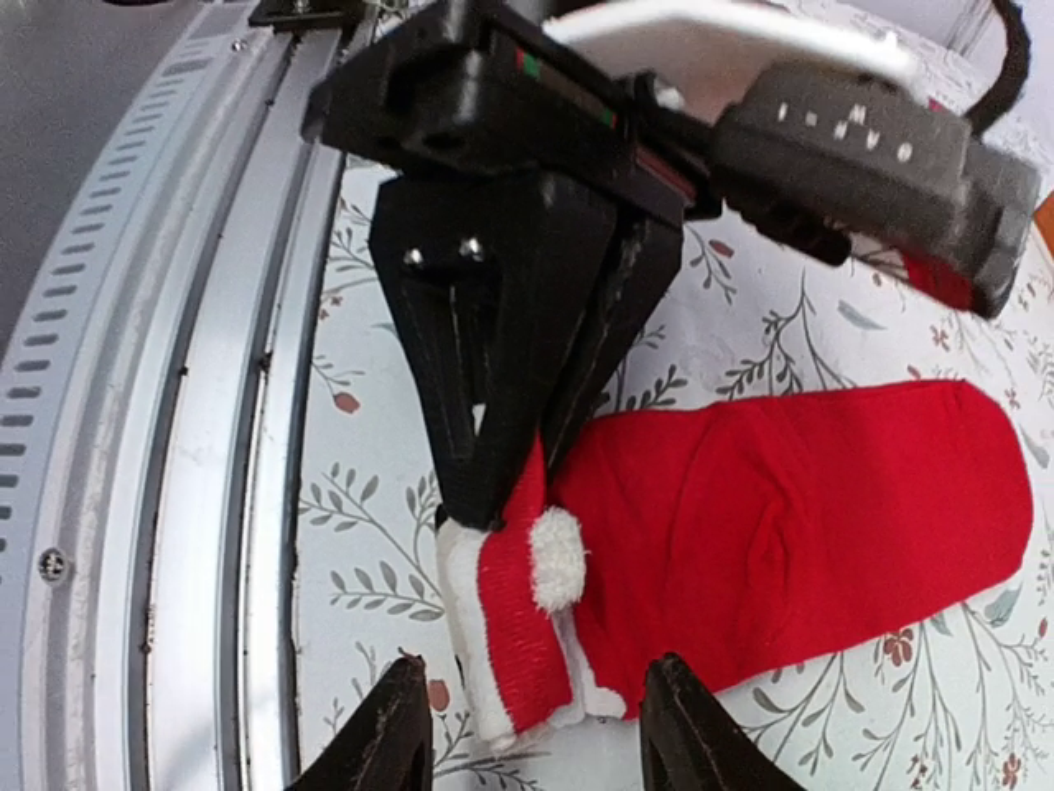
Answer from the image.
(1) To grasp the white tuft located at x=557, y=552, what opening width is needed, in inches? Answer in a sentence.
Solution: The width of the white tuft located at x=557, y=552 is 0.4 inches.
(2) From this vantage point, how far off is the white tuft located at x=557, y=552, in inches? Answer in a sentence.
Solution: The white tuft located at x=557, y=552 sits 4.4 inches from the camera.
